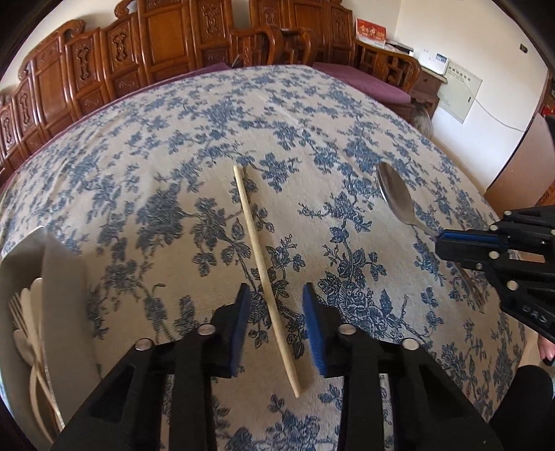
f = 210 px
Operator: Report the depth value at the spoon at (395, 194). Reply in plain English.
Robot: From the lens, the spoon at (395, 194) is about 13.0cm away.
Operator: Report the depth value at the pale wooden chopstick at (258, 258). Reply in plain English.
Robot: From the lens, the pale wooden chopstick at (258, 258) is about 14.7cm away.
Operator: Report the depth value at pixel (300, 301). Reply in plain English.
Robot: From the lens, pixel (300, 301) is about 13.5cm away.
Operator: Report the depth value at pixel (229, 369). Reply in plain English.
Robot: From the lens, pixel (229, 369) is about 6.2cm away.
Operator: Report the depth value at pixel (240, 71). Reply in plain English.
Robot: From the lens, pixel (240, 71) is about 41.4cm away.
